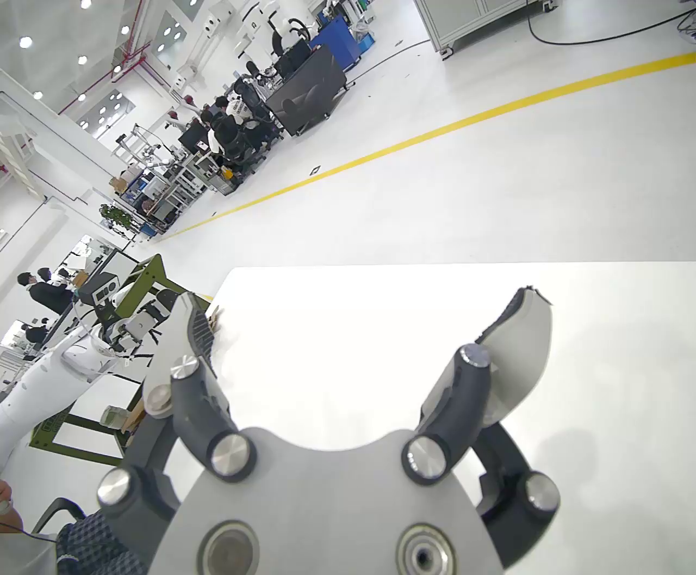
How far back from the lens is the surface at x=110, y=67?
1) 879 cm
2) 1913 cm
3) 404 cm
3) 404 cm
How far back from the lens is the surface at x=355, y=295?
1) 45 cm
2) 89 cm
1) 45 cm
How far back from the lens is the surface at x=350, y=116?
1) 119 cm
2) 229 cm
2) 229 cm
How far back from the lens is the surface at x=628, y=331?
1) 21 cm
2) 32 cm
1) 21 cm
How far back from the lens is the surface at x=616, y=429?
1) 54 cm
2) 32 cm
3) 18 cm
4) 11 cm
3) 18 cm
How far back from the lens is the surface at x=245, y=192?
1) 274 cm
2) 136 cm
1) 274 cm
